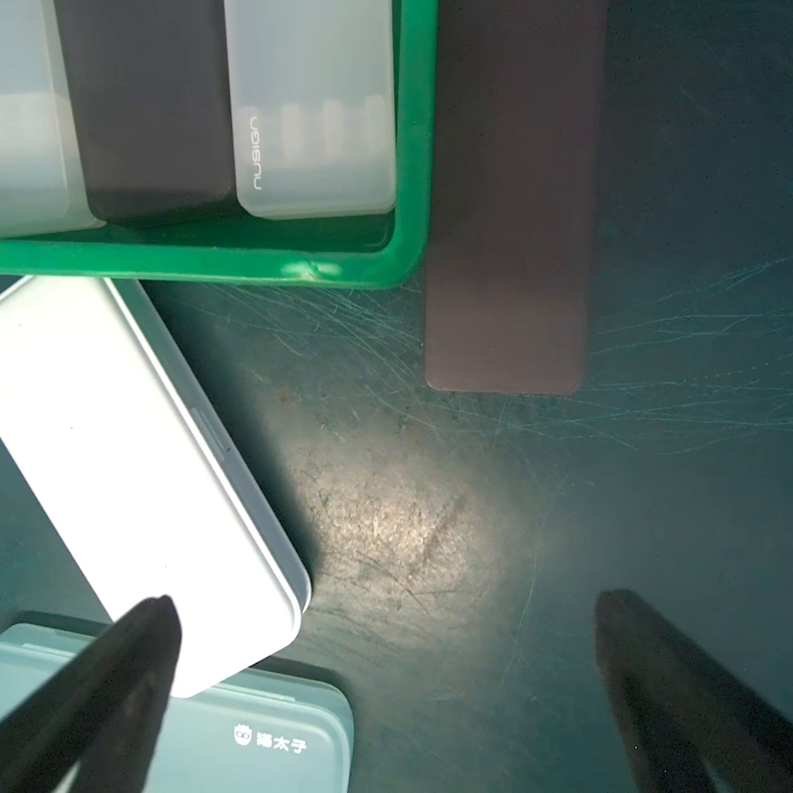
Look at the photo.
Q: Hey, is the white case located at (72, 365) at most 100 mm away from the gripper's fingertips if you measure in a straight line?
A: nope
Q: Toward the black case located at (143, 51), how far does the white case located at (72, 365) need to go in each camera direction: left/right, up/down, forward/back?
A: 45 mm to the right, 119 mm up, 23 mm back
